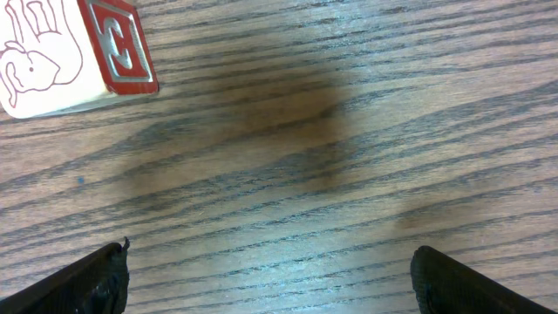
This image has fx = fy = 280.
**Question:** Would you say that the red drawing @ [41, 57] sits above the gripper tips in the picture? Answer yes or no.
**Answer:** Yes.

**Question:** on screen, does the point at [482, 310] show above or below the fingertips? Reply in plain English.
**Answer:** The point at [482, 310] appears below the fingertips in the 2D image.

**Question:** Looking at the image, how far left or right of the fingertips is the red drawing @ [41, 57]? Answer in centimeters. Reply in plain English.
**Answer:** The left/right displacement of the red drawing @ [41, 57] relative to the tool tip is 6.0 cm to the left.

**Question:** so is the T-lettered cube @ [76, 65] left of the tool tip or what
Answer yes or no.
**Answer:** yes

